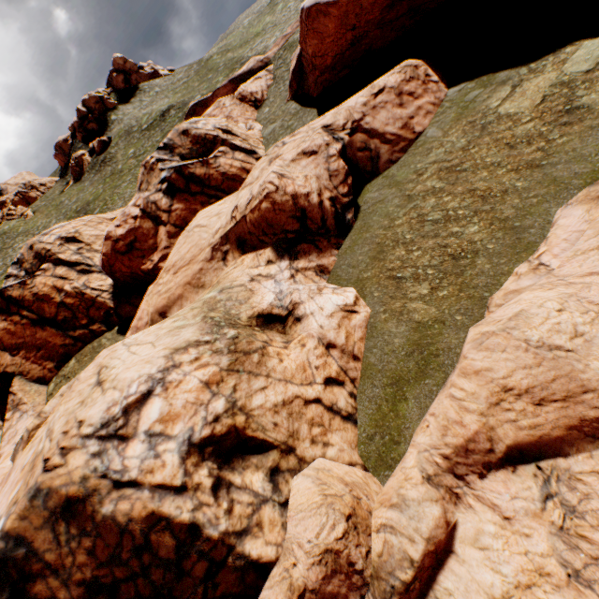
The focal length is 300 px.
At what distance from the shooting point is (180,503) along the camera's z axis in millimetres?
6707

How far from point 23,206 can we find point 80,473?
82364 mm

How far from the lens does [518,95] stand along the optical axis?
45.1 ft

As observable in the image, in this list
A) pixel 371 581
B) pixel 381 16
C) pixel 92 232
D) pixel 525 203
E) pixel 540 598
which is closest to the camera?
pixel 540 598

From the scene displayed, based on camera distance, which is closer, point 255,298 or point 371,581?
point 371,581

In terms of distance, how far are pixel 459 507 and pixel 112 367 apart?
32.6ft

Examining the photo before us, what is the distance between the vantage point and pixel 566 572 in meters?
5.08

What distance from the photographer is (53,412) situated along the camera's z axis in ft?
31.0

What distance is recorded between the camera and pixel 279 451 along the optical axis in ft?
27.2

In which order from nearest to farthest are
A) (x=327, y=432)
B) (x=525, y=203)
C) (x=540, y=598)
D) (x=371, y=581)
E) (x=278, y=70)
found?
(x=540, y=598) → (x=371, y=581) → (x=327, y=432) → (x=525, y=203) → (x=278, y=70)

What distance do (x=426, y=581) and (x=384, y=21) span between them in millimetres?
30246

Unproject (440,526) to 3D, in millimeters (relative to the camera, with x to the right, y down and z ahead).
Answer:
(2912, 4692, 6191)

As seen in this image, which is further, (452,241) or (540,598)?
(452,241)

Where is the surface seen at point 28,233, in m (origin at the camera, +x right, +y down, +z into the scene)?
(-48.15, -11.72, 53.22)

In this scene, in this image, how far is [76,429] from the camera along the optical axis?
747 centimetres

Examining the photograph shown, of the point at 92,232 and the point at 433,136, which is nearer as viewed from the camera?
the point at 433,136

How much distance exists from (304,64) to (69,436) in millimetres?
30728

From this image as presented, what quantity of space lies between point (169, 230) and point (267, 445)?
18463mm

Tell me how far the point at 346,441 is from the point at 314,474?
191cm

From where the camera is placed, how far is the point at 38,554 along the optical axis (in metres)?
6.51

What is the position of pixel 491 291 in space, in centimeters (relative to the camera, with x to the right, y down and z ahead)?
(637, -26, 992)

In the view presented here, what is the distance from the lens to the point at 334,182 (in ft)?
49.5

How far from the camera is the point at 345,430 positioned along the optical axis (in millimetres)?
9711
